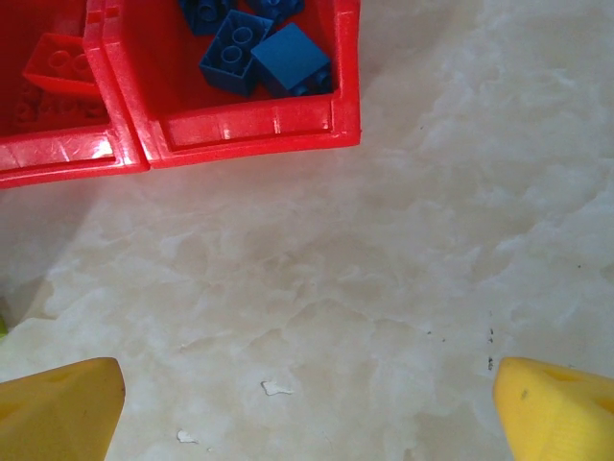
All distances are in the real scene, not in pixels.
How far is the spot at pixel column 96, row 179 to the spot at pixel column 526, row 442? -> ~10.4 inches.
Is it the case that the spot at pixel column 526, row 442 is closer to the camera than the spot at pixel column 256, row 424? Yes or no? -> Yes.
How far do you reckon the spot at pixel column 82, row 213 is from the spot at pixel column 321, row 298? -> ~6.4 inches.
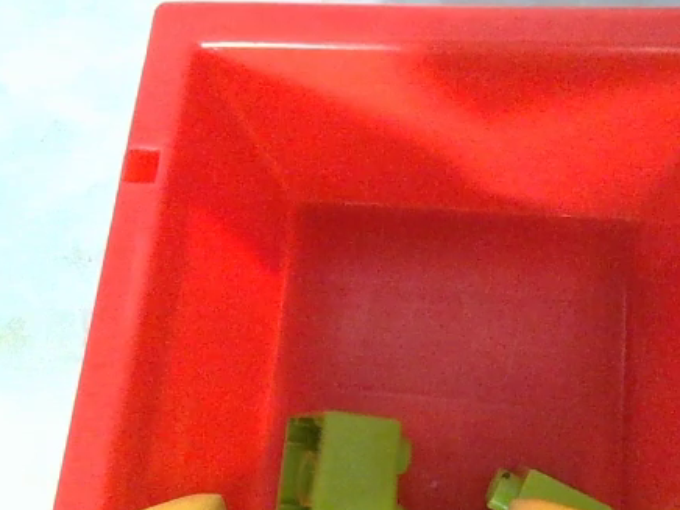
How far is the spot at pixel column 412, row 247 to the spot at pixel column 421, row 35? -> ~3.0 inches.
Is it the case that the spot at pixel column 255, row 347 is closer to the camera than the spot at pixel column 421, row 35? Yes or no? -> No.
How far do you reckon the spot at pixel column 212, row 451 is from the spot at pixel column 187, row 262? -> ~1.8 inches.
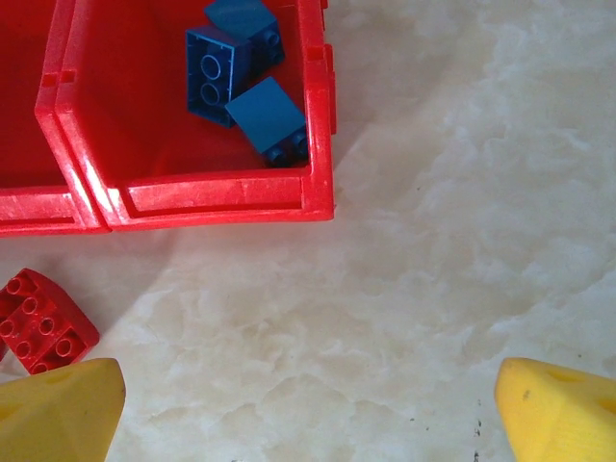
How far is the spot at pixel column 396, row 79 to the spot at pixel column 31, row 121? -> ~9.8 inches.
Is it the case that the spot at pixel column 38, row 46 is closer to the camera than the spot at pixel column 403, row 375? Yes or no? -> No.
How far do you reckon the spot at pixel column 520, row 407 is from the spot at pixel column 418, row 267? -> ~5.0 inches.
